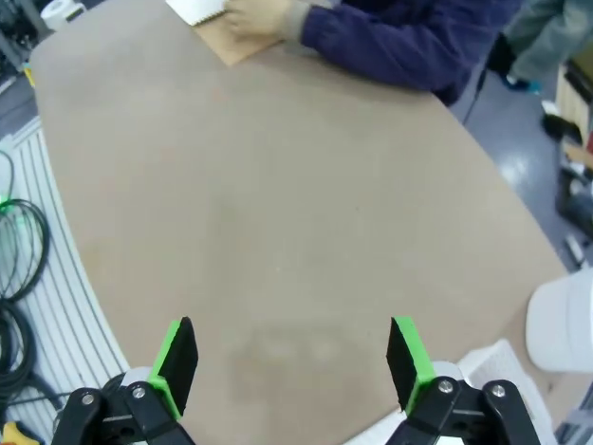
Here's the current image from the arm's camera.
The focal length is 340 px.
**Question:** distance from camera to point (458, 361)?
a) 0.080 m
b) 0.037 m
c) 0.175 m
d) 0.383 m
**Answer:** d

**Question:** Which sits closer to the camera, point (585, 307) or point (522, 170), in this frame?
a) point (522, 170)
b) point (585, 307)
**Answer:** b

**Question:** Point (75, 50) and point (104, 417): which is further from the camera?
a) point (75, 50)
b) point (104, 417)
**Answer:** a

